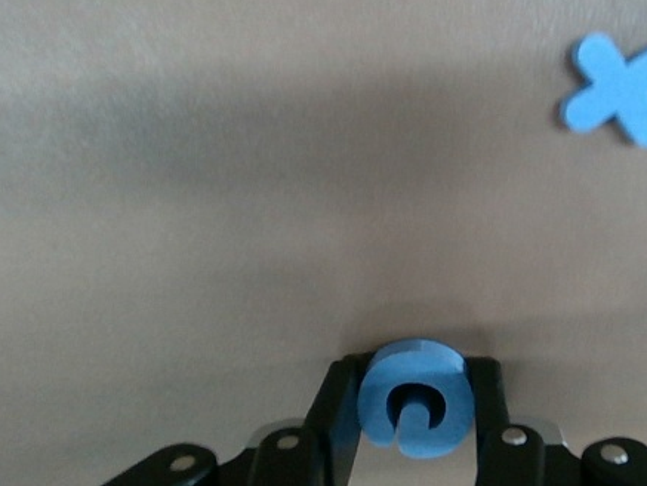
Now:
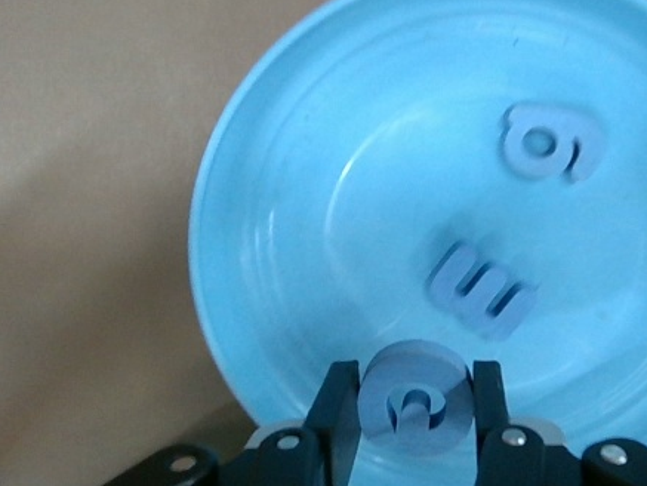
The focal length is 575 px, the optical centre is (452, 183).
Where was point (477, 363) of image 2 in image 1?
on the gripper
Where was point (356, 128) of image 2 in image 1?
out of view
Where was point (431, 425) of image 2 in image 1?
moved
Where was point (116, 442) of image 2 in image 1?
out of view
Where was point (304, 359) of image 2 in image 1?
out of view
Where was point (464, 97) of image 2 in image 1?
out of view
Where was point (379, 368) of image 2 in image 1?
moved
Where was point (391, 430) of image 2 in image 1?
moved
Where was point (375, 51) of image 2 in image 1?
out of view
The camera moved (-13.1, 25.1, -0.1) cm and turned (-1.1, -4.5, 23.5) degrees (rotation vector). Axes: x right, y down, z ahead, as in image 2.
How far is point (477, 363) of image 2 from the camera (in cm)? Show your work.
Match in image 1: it moves with the camera, so can't triangulate
Depth ≈ 15.3 cm
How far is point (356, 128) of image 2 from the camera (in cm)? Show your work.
Match in image 1: out of view, so can't triangulate
Depth ≈ 19.7 cm
